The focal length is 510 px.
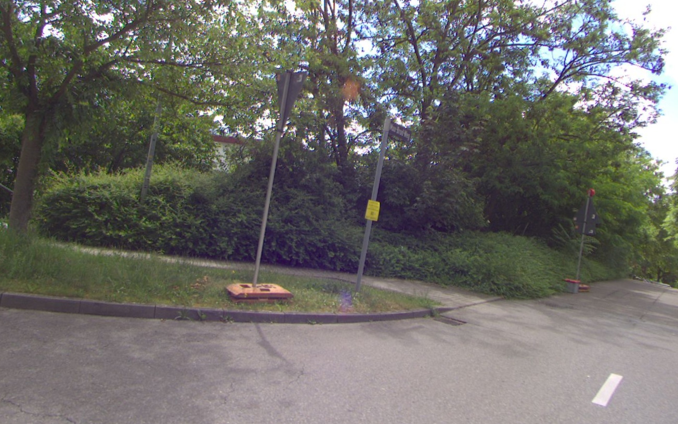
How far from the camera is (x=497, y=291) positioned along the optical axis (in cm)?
1180

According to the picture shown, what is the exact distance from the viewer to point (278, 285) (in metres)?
7.91

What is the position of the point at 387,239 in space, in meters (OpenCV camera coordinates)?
(1.25, 0.67, 13.24)

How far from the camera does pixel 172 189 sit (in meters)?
11.5

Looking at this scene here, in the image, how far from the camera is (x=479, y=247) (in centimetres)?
1334

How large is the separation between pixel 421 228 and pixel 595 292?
6.16 meters

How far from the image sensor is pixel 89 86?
7.29 meters

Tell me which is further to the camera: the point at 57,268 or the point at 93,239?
the point at 93,239

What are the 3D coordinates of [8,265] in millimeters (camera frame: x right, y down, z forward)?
(-3945, 616, 6044)

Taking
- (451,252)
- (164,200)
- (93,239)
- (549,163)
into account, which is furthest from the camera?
(549,163)

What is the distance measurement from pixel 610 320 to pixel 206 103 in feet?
30.8

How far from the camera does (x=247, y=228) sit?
1144 centimetres

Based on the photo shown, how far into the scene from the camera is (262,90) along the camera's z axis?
28.3ft

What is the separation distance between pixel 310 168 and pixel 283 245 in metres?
2.08

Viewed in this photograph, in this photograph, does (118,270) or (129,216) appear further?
(129,216)

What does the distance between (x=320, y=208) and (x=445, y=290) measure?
3332 mm

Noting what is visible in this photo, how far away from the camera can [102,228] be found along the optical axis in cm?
1045

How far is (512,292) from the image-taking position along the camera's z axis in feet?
39.0

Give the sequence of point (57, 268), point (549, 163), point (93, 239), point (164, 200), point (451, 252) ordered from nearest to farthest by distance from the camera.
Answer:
point (57, 268) → point (93, 239) → point (164, 200) → point (451, 252) → point (549, 163)

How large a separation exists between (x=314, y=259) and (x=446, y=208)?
3559 mm

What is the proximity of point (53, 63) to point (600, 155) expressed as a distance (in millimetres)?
15717

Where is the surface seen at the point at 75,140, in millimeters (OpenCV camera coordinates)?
(-3922, -1026, 7541)
